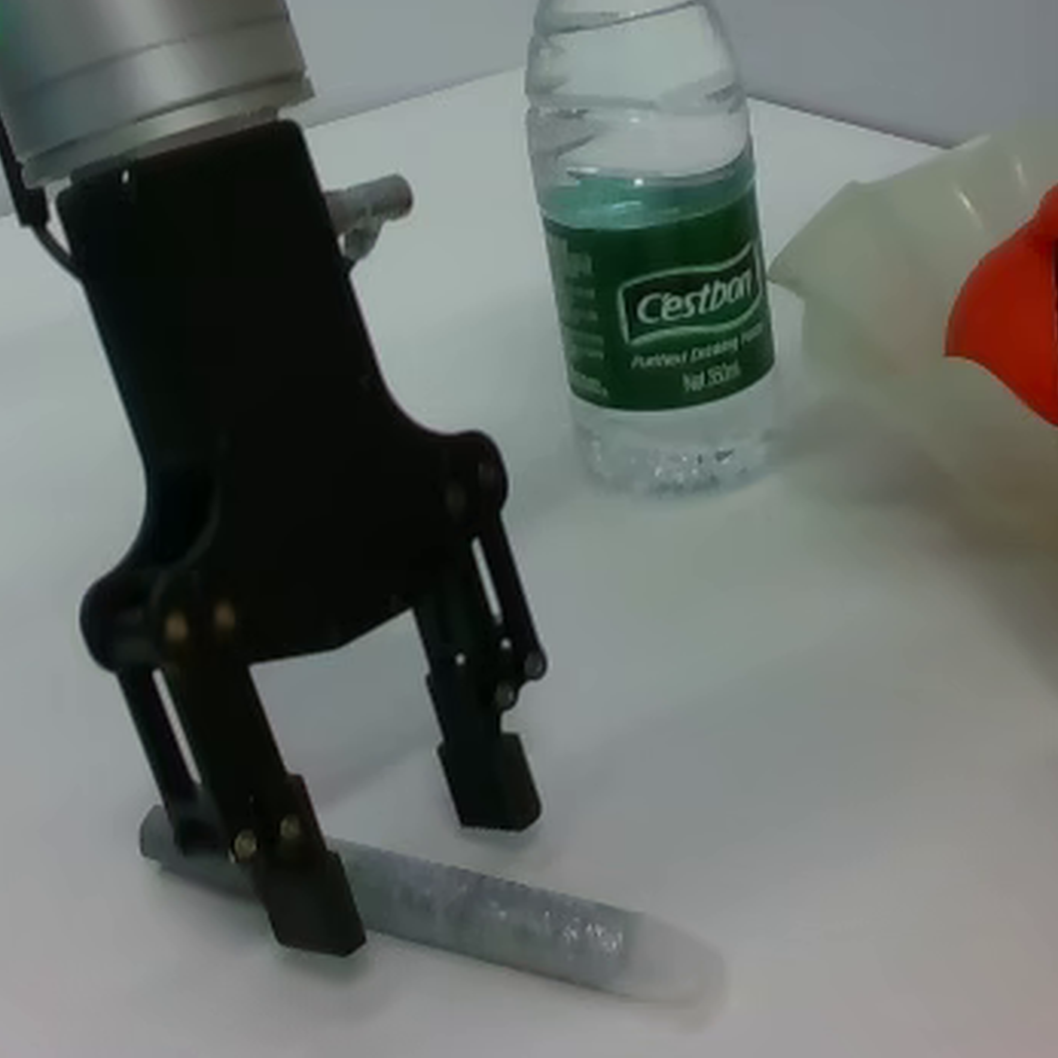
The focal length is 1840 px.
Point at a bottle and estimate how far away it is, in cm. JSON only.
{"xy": [650, 254], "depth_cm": 48.4}
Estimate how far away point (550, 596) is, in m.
0.481
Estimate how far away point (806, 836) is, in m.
0.373
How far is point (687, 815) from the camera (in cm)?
38.6
